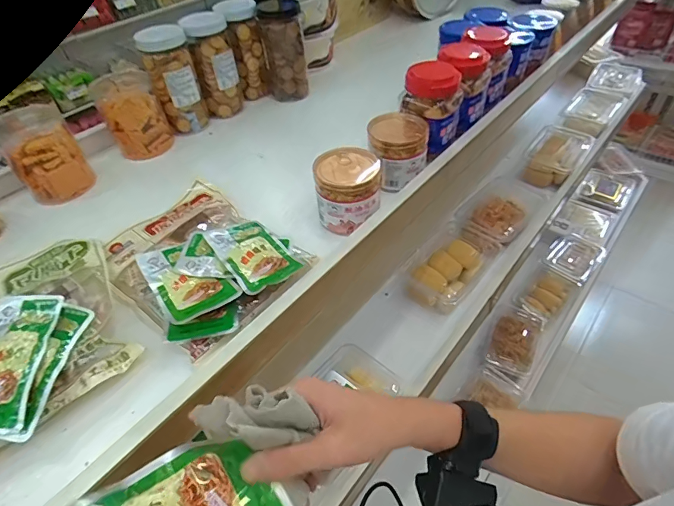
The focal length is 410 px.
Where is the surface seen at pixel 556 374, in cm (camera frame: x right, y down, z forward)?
(75.9, 41.8, 142.8)

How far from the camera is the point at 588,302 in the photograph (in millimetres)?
1885

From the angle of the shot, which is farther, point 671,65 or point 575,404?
point 671,65

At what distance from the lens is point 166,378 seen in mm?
485

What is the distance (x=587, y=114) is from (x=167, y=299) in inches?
49.59

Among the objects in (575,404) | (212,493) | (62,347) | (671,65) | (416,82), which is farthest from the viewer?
(671,65)

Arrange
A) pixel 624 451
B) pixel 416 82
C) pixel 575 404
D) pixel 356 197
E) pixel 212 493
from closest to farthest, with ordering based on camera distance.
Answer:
pixel 212 493 → pixel 624 451 → pixel 356 197 → pixel 416 82 → pixel 575 404

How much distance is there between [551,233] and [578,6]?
2.277 ft

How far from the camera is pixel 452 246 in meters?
0.90

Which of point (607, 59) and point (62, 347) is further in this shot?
point (607, 59)

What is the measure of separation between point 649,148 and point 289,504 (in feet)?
8.54

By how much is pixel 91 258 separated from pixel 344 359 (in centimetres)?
42.9

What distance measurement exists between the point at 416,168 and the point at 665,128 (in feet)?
7.47

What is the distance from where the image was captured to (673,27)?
6.672 ft

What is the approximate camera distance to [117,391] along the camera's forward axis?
0.49 metres

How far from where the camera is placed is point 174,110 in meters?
0.87

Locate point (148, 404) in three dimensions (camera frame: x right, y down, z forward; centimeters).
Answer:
(-21.2, 17.0, 46.5)

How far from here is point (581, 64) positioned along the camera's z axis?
4.922 feet

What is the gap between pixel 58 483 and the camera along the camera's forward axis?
423mm

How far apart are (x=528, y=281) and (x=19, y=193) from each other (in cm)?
131.8

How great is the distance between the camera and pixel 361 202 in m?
0.60

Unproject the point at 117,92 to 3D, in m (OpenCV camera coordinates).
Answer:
(-0.414, -0.302, 0.779)
